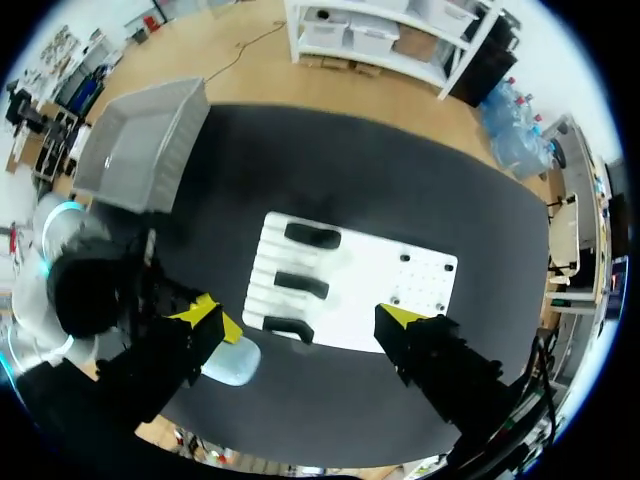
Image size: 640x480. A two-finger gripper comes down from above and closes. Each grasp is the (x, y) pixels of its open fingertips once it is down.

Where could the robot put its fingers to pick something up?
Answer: [[298, 297], [305, 267]]

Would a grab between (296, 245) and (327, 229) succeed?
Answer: No

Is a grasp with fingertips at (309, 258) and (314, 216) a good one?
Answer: Yes

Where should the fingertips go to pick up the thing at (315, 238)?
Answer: [[307, 254], [316, 220]]

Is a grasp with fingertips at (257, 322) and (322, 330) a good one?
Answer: Yes

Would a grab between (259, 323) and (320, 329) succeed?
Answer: Yes

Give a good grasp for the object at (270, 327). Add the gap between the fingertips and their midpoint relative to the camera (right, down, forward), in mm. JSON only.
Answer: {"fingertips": [[286, 338], [292, 310]], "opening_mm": 42, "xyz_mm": [-23, 119, 257]}

